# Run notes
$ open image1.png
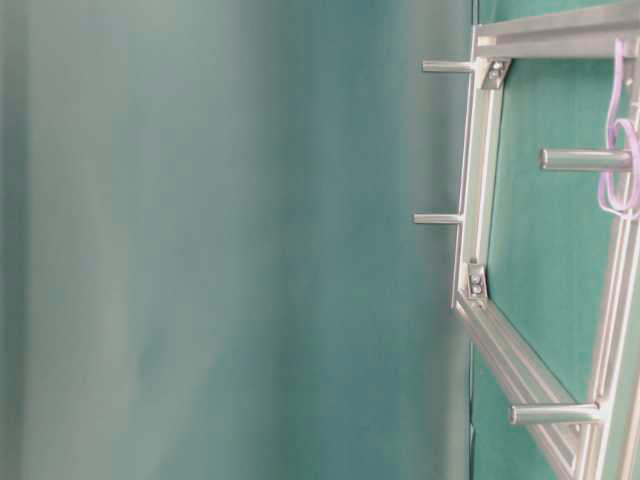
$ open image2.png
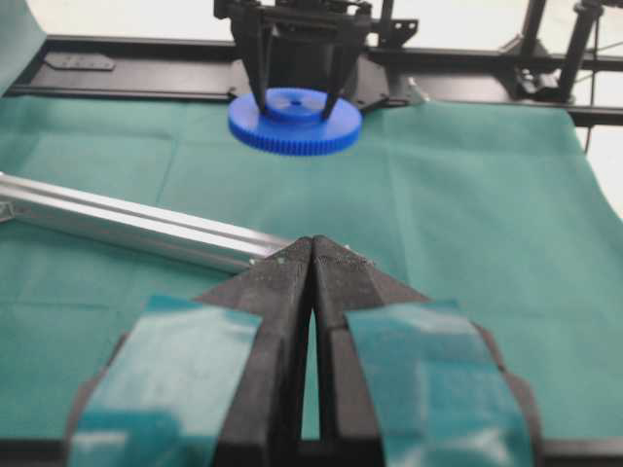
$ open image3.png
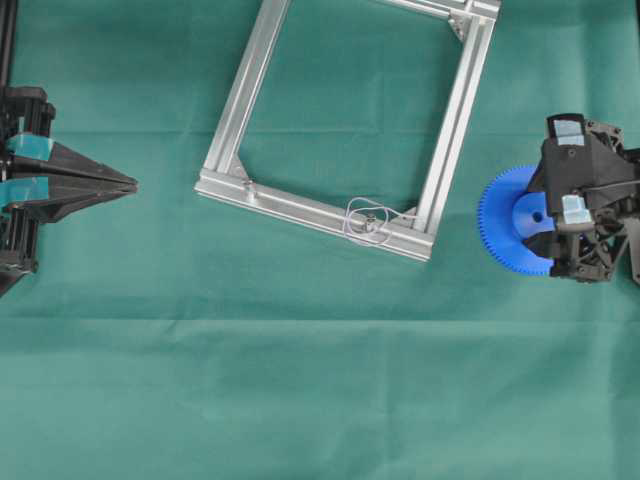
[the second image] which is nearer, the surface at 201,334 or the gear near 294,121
The surface at 201,334
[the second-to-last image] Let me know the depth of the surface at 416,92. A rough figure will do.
~686 mm
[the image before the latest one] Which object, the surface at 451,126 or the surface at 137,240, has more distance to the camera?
The surface at 451,126
